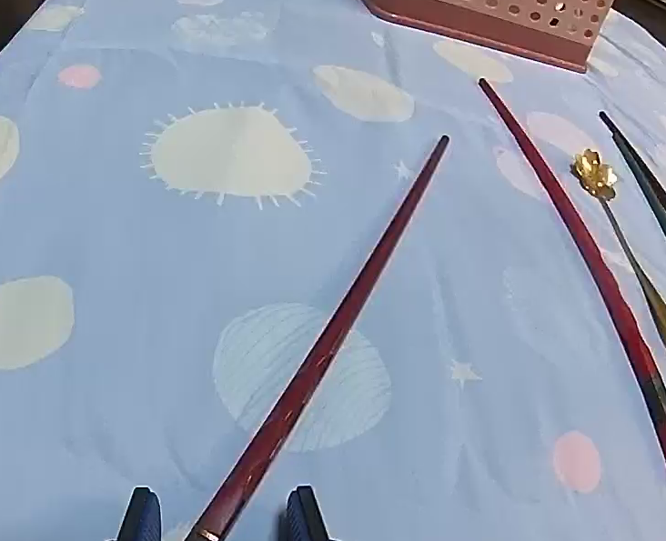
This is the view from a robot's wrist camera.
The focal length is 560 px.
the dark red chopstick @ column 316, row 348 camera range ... 0.157 m
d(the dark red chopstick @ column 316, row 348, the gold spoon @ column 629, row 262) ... 0.162 m
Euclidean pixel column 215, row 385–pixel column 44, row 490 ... 0.052 m
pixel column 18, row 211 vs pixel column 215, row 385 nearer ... pixel column 215, row 385
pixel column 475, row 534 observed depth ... 0.129 m
